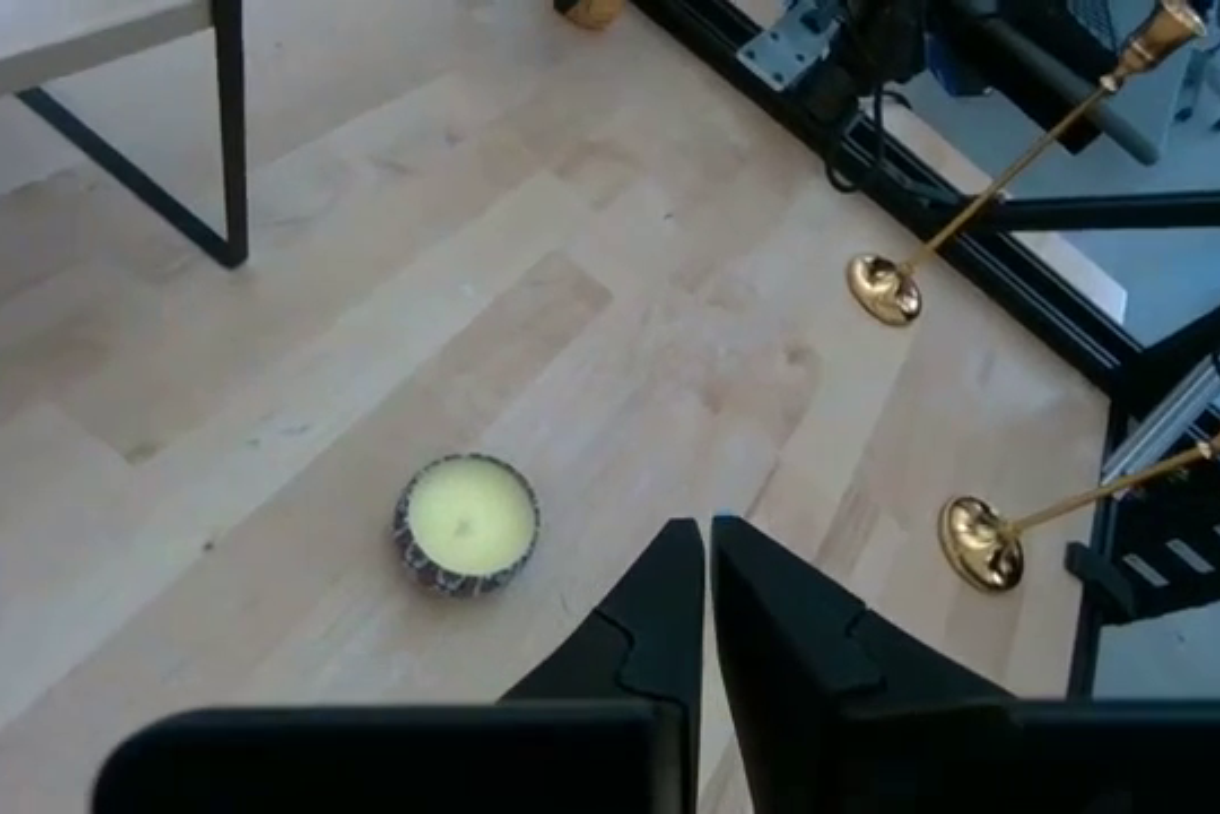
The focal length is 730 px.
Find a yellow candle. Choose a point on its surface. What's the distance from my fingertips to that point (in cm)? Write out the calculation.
Where the fingertips would meet: pixel (699, 542), depth ≈ 11.0 cm
Yellow candle: pixel (468, 525), depth ≈ 32.0 cm
Forward = object depth − fingertip depth = 32.0 − 11.0 = 21.0 cm
Right of the fingertips ≈ -8.1 cm
Down from the fingertips ≈ 2.9 cm
Total distance = √(forward² + right² + down²) = √(21.0² + (-8.1)² + 2.9²) = 22.7 cm
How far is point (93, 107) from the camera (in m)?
0.374
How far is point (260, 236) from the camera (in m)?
0.379
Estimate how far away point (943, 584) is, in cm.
45.5
